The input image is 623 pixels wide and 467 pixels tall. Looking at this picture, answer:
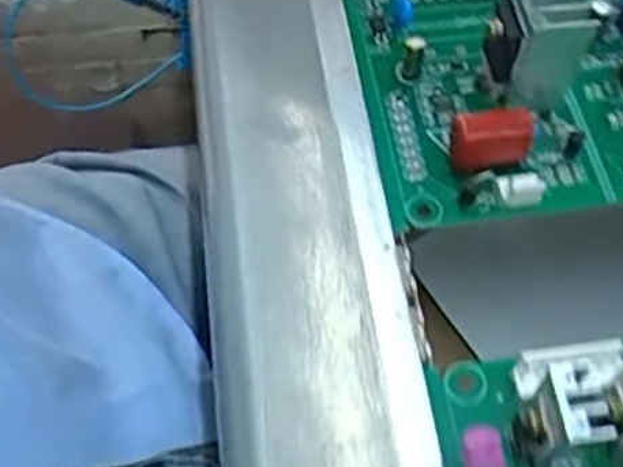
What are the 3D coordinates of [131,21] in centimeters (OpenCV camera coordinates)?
(-13.5, -16.0, 62.5)

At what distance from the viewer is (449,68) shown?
255mm

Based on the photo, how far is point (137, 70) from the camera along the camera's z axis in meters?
0.674

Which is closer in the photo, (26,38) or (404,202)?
(404,202)

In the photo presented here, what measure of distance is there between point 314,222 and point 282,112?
1.50 inches

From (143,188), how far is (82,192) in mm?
32

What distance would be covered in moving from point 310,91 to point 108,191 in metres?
0.236

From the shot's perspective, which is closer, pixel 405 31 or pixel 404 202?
pixel 404 202

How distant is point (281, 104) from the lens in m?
0.235

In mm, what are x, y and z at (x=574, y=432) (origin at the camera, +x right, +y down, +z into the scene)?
(53, 40, 164)

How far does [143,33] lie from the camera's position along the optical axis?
63.7 centimetres

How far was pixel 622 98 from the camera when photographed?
9.81 inches

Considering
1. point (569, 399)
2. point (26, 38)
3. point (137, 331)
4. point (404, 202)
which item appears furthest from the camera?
point (26, 38)

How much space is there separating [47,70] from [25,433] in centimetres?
44.9

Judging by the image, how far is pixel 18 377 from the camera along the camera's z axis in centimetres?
29.4

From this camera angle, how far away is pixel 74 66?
669 mm

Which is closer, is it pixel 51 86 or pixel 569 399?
pixel 569 399

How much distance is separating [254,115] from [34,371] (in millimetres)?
135

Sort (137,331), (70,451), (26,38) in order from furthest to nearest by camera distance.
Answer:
(26,38), (137,331), (70,451)

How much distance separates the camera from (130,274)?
40.1cm

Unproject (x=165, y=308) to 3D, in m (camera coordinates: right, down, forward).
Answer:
(-0.067, 0.034, 0.391)

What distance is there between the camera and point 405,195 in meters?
0.231

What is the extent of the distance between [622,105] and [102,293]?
0.798ft
